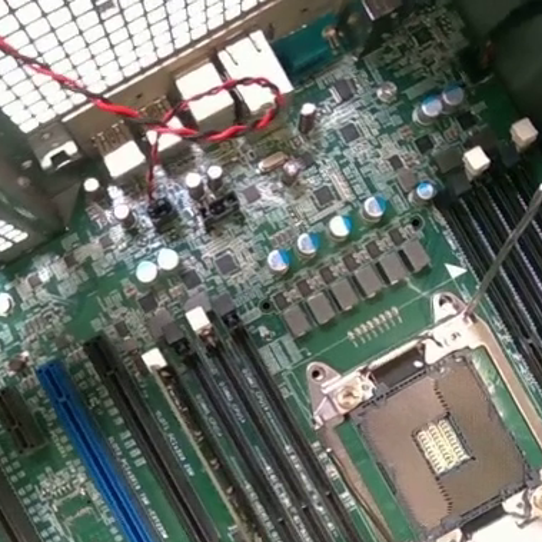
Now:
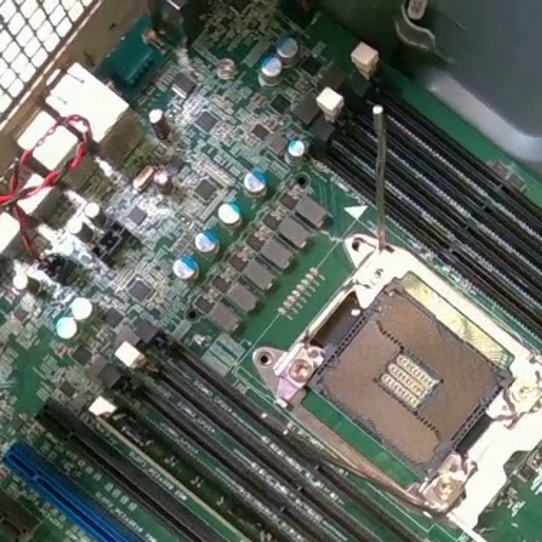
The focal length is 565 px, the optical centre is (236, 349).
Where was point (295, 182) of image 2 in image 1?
[409, 221]
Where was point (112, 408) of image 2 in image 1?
[163, 363]
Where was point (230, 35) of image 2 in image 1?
[403, 62]
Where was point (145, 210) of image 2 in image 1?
[260, 192]
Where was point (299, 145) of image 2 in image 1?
[429, 189]
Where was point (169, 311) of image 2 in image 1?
[246, 294]
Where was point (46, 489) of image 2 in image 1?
[67, 415]
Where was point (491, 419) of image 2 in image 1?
[504, 512]
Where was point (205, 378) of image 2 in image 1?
[256, 369]
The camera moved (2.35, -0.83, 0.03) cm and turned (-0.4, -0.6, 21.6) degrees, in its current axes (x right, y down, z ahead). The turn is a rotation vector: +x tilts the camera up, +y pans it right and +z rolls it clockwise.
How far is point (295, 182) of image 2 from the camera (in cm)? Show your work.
Match in image 1: (409, 221)
Lens distortion: small
With the camera's turn undone = (409, 221) rotated by (0.4, 0.6, -21.6) degrees = (355, 160)
Shift in x = 355 - 295 = 60 px
Pixels from centre = 355 - 236 = 119 px
Depth = (focal length * move right - pixels from centre * move ahead) / shift = (565 * 2.35 - 119 * 0.03) / 60 = (1327.75 - 3.57) / 60 = 1324.18 / 60 = 22.1 cm
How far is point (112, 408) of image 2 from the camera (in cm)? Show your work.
Match in image 1: (163, 363)
Lens distortion: small
With the camera's turn undone = (163, 363) rotated by (0.4, 0.6, -21.6) degrees = (178, 384)
Shift in x = 178 - 112 = 66 px
Pixels from centre = 178 - 236 = -58 px
Depth = (focal length * move right - pixels from centre * move ahead) / shift = (565 * 2.35 - (-58) * 0.03) / 66 = (1327.75 - (-1.74)) / 66 = 1329.49 / 66 = 20.1 cm
